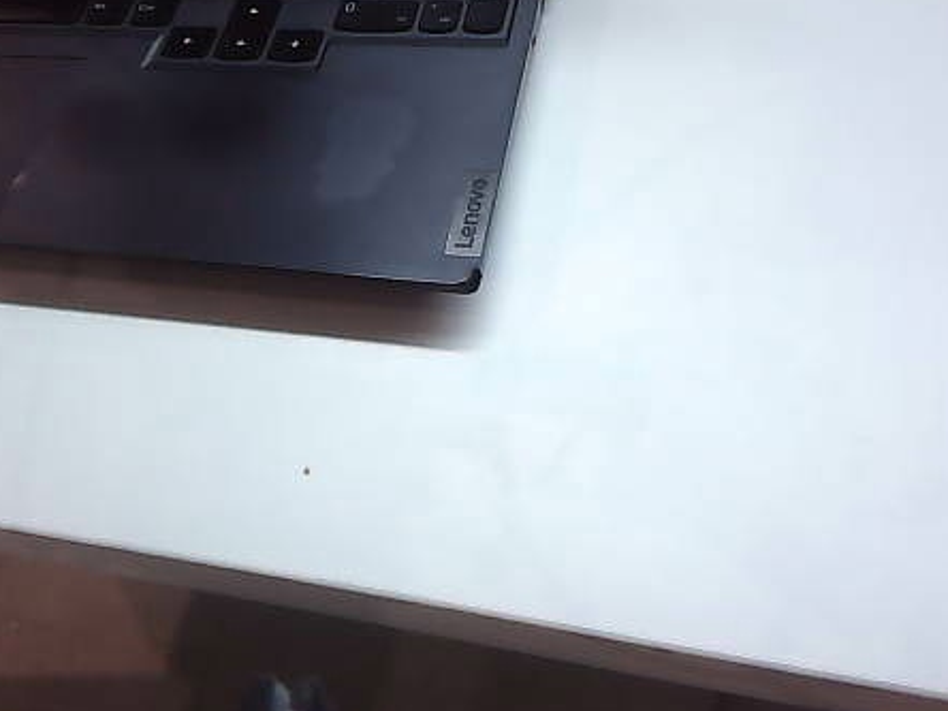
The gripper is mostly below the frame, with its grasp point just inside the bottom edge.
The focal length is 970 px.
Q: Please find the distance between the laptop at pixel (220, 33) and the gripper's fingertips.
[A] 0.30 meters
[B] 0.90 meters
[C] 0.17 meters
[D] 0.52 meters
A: [A]
